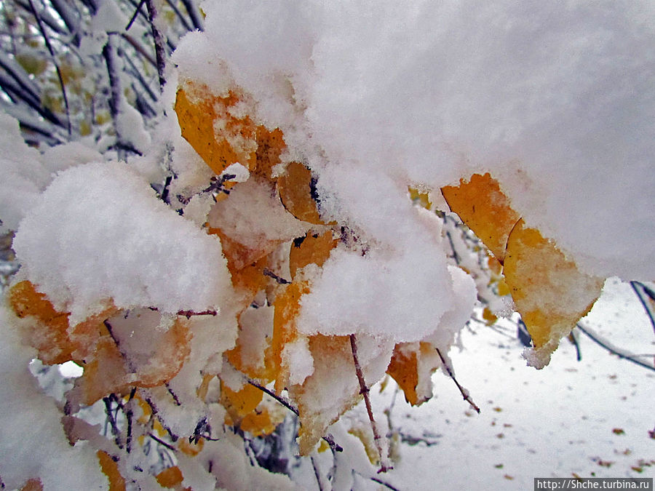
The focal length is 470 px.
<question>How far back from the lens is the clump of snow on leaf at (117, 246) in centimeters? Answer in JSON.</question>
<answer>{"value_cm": 15.6}</answer>
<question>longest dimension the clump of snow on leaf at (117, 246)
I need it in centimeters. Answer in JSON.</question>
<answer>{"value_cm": 7.3}</answer>
